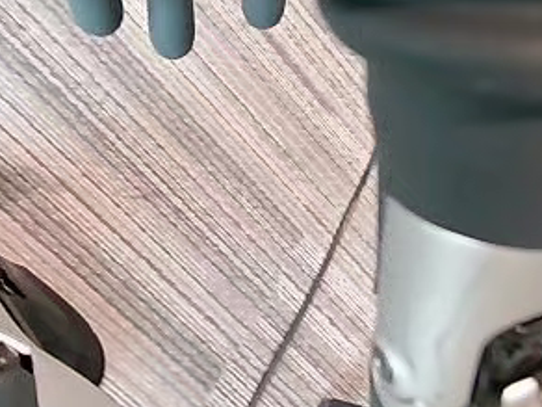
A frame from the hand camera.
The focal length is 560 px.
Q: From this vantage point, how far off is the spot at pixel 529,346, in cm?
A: Maybe 7 cm.
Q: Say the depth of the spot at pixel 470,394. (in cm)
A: Maybe 8 cm.
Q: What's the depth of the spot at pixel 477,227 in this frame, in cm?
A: The camera is 6 cm from the spot at pixel 477,227.
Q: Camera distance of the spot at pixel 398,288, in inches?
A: That's 3 in.
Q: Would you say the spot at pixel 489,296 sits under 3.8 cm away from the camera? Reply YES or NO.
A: NO
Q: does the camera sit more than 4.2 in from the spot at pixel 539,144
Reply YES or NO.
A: NO
